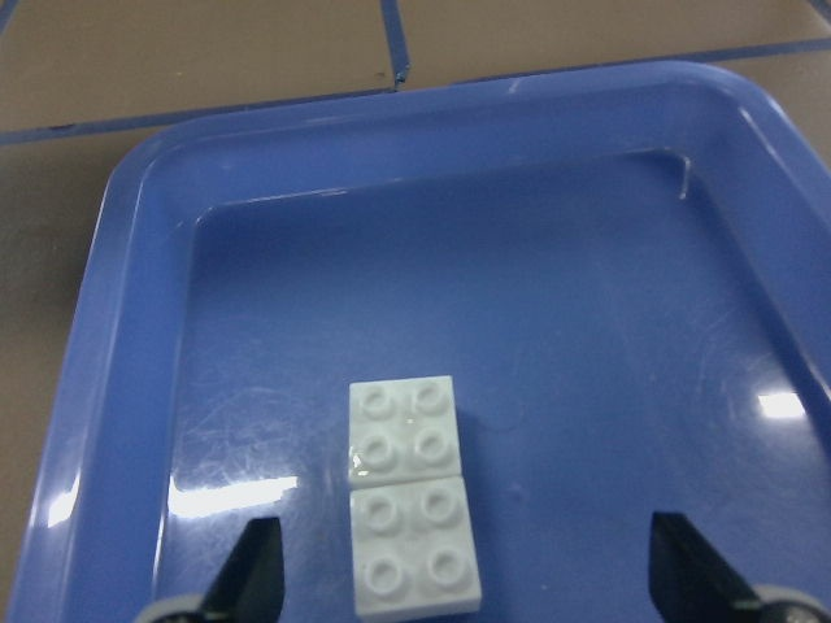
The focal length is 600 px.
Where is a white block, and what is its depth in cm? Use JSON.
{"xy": [413, 552], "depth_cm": 16.0}
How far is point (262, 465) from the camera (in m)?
0.196
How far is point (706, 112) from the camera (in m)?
0.255
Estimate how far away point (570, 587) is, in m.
0.171
